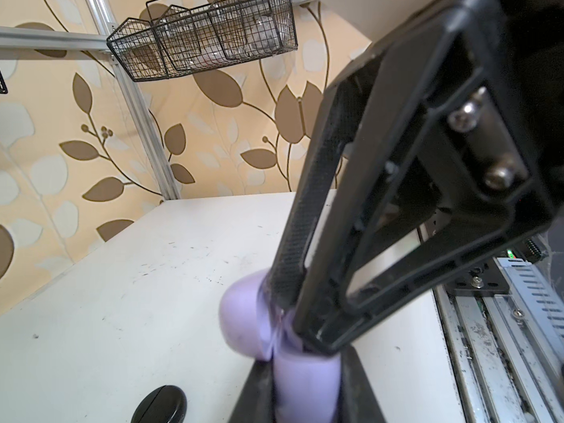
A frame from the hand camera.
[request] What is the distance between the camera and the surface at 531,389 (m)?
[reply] Approximately 0.216 meters.
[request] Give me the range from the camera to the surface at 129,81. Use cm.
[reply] Approximately 77.6 centimeters.
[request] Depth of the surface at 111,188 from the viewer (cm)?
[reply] Approximately 74.7 centimeters.
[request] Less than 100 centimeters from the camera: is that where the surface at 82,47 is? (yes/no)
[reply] Yes
